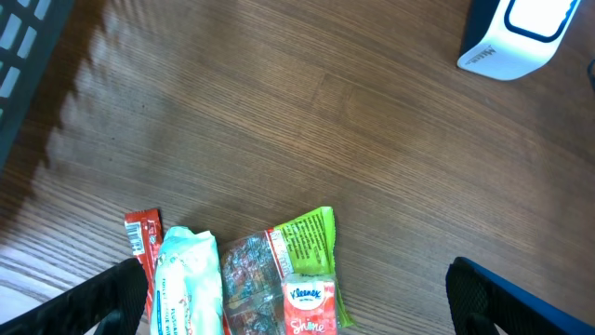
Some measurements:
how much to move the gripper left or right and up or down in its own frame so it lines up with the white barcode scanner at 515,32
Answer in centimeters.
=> right 23.4 and up 6.2
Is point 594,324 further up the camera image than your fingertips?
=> no
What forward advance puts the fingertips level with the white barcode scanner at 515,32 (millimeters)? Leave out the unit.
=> 284
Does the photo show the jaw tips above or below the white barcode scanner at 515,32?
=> below
